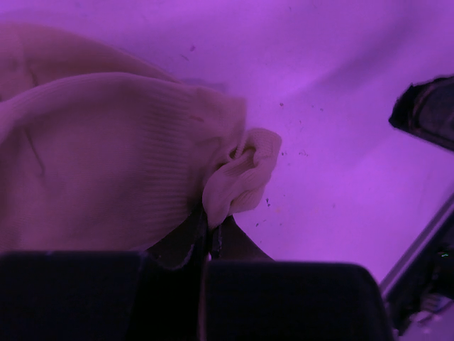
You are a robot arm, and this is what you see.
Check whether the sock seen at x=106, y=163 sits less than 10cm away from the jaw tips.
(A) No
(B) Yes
B
